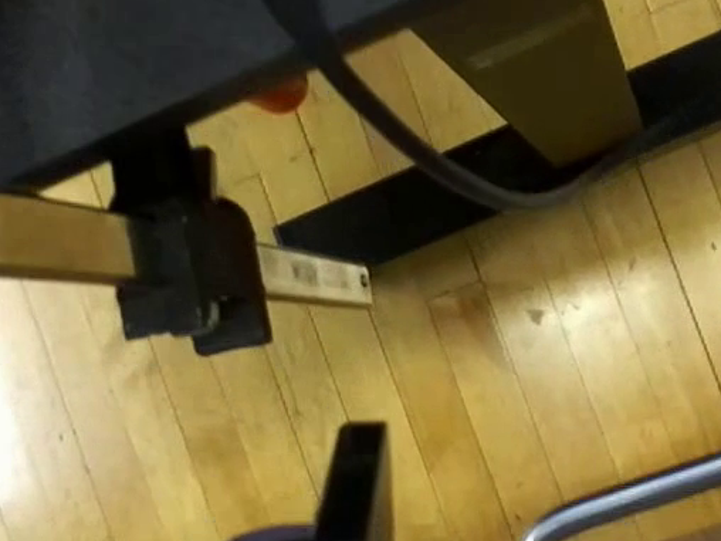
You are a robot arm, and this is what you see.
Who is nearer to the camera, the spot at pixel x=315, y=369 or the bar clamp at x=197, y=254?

The bar clamp at x=197, y=254.

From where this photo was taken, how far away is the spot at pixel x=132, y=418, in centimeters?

110.9 cm.

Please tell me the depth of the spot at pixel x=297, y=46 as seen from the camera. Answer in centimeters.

20.5 cm.

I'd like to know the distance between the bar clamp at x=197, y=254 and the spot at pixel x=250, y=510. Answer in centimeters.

82.8 cm.

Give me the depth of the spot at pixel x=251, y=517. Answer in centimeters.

105.9 cm.

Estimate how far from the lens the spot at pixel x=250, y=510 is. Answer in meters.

1.060 m.

